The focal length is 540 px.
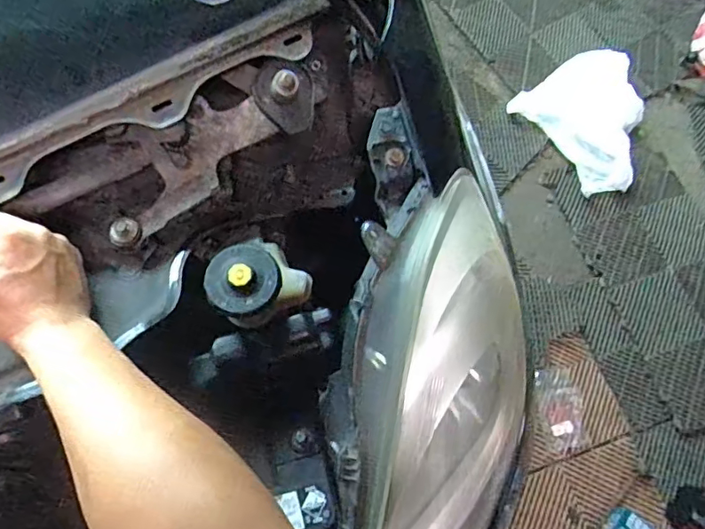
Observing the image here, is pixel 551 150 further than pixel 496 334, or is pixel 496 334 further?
pixel 551 150

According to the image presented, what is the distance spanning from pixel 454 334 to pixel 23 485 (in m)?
0.45

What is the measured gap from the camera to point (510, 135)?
1693 mm

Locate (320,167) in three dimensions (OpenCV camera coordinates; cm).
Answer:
(-3.5, -10.9, 60.7)

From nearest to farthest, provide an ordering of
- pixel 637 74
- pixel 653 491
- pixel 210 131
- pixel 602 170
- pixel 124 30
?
pixel 124 30 < pixel 210 131 < pixel 653 491 < pixel 602 170 < pixel 637 74

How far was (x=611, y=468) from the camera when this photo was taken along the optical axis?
1.36 meters

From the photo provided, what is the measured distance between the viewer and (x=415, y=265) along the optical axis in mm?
492

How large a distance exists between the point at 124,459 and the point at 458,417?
1.195ft

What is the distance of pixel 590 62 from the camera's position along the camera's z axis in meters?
1.74

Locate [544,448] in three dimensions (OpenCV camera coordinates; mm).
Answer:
(486, 466, 1364)

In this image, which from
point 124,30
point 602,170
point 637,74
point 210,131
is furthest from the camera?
point 637,74

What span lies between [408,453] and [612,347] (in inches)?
46.87

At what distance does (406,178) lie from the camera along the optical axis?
52.5cm

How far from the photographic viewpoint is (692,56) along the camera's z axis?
1785 mm

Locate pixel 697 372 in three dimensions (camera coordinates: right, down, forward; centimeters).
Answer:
(92.0, 28.8, 143.8)

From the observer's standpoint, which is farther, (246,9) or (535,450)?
(535,450)

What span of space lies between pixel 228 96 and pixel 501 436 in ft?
1.58

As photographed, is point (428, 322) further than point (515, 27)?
No

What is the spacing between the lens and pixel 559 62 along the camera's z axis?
1.77 meters

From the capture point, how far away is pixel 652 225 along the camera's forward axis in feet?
5.26

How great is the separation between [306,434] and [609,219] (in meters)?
1.33

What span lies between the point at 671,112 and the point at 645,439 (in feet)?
3.43

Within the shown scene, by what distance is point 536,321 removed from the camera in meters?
1.49
